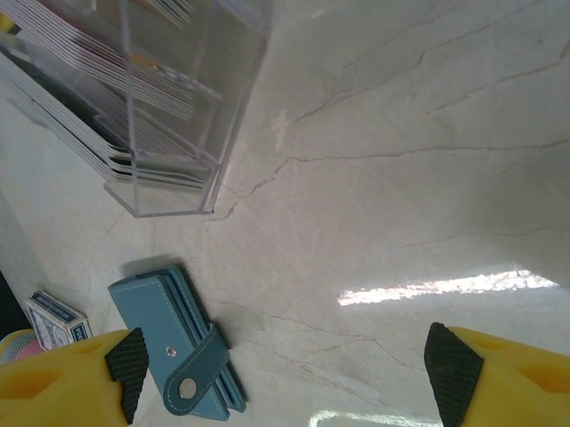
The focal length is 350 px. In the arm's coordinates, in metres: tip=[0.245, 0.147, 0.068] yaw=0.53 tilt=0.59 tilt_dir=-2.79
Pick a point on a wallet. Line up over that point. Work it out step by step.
Wallet: pixel (191, 340)
Going straight down, the gripper lands at: (368, 256)
Gap right in the picture ~ -0.101 m
Gap up in the picture ~ -0.080 m
Picture right, in the arm's axes = (cos(yaw), sin(yaw)) = (cos(0.53), sin(0.53)) = (0.863, 0.506)
Picture up, in the arm's axes = (-sin(yaw), cos(yaw)) = (-0.506, 0.863)
Move = gap right * picture right + gap up * picture up = -0.101 * (0.863, 0.506) + (-0.080) * (-0.506, 0.863) = (-0.047, -0.120) m
Target = tip + move = (0.245, 0.147) + (-0.047, -0.120) = (0.198, 0.027) m
Distance to move = sqrt((-0.047)**2 + (-0.120)**2) = 0.129 m
Lined up before the move (within 0.02 m)? 0.129 >= 0.02, so no
